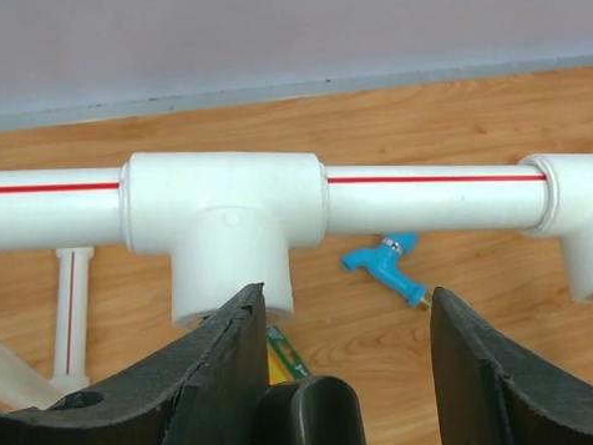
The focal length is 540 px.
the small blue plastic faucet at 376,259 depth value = 0.59 metres
